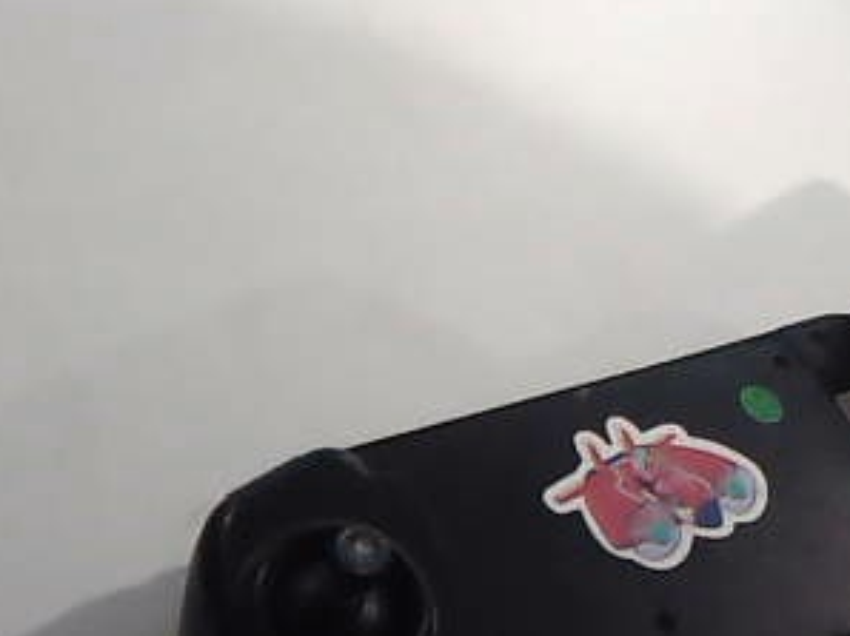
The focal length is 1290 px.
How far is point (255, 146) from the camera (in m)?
0.330
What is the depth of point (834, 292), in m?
0.365
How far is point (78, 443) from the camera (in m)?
0.266
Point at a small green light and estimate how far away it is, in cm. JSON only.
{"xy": [763, 400], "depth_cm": 29.3}
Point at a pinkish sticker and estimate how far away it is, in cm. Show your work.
Pixel: (660, 486)
Edge pixels: (576, 453), (732, 531)
Size in the image = sqrt((732 - 576)**2 + (531 - 453)**2) = 174 px
Physical size ~ 3.6 cm
Distance = focal length * physical size / size in the image = 1290 * 3.6 / 174 = 26.7 cm
